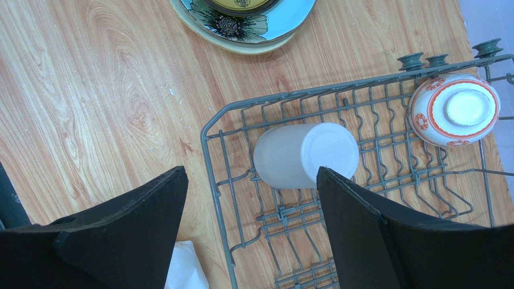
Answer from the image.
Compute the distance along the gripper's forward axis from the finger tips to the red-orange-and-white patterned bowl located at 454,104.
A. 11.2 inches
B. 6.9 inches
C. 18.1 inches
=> B. 6.9 inches
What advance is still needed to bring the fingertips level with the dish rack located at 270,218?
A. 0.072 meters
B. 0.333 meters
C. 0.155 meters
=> A. 0.072 meters
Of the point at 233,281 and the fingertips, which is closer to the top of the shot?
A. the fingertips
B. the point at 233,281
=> A. the fingertips
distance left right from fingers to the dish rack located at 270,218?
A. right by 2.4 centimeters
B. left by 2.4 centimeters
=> A. right by 2.4 centimeters
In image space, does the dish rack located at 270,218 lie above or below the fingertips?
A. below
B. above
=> A. below
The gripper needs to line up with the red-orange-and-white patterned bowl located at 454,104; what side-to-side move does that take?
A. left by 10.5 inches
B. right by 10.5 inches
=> B. right by 10.5 inches
